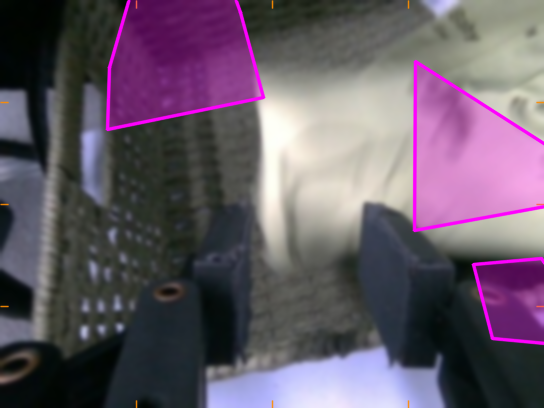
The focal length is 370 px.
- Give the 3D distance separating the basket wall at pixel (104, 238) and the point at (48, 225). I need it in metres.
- 0.039m
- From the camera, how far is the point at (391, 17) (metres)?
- 0.311m
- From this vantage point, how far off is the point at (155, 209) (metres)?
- 0.249m
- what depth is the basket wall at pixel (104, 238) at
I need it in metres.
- 0.182m
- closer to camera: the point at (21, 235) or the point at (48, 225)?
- The point at (48, 225)
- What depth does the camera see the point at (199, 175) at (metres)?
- 0.278m
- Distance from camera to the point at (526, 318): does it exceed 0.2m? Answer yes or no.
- No
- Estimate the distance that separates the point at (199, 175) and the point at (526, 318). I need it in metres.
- 0.242m
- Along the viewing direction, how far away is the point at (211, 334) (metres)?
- 0.075m
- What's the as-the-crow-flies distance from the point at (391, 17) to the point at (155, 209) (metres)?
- 0.249m
